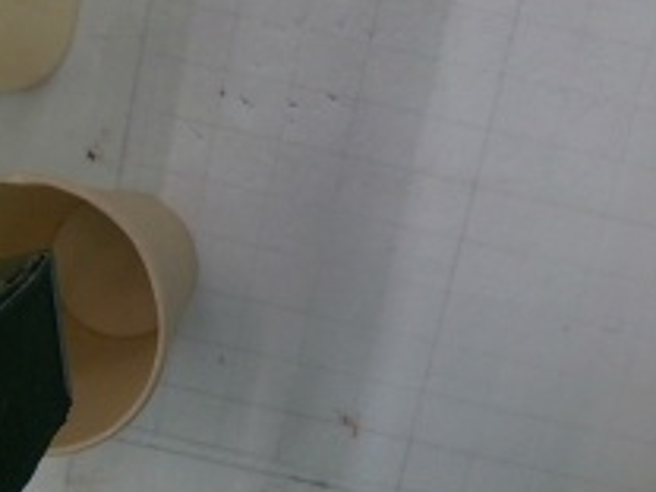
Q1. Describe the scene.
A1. A beige cup sits at the left of a pale surface marked with faint grid lines, with a dark green object in front of its opening. Part of a cream-coloured object shows in the top left corner. The rest of the surface is mostly empty, with a few small marks and specks.

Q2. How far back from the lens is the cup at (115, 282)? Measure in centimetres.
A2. 25.0cm

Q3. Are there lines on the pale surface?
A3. Yes, faint lines run across it.

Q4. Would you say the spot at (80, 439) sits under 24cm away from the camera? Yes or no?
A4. yes

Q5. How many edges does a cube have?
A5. Twelve edges.

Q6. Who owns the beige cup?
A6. Can't tell from the photo.

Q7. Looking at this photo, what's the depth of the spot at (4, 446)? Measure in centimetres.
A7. 8.0cm

